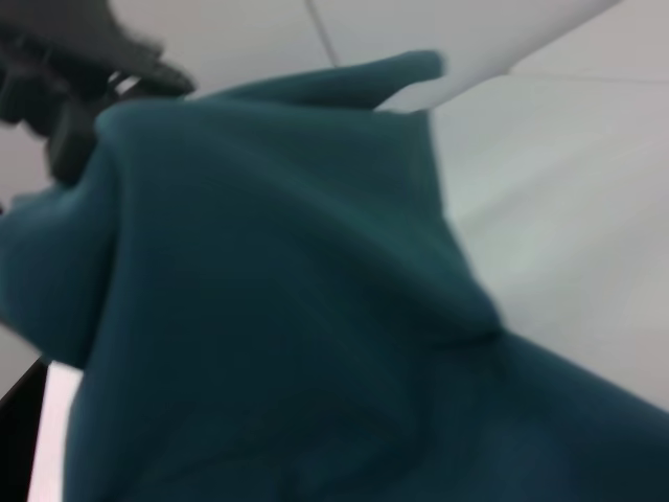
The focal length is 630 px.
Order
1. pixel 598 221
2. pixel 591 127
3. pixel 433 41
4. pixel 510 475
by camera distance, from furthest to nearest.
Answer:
pixel 433 41
pixel 591 127
pixel 598 221
pixel 510 475

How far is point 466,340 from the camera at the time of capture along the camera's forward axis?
1.062 feet

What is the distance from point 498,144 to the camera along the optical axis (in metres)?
0.581

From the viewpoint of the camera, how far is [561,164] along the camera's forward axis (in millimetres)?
491

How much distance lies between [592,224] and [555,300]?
7.8 cm

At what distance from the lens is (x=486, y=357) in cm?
32.0

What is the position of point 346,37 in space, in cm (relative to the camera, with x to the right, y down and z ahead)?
(0.7, -24.7, 72.3)

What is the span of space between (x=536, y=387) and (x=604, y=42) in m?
0.544

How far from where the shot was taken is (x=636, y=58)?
2.034ft

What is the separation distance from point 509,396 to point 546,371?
2.1 cm

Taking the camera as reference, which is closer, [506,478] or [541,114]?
[506,478]

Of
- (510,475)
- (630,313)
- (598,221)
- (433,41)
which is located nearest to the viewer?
(510,475)

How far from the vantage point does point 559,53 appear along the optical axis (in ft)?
2.413

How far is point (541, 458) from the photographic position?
26.0 centimetres

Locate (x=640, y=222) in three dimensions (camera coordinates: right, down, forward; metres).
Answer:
(0.178, -0.019, 0.379)

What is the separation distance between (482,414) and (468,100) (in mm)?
514

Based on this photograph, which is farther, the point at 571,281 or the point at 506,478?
the point at 571,281

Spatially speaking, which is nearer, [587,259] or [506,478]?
[506,478]

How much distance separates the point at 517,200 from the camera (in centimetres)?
47.0

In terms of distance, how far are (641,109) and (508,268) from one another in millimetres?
222

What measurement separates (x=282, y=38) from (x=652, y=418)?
1.871ft

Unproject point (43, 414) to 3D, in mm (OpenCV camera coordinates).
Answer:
(-228, 123, 491)

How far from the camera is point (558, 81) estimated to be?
658mm
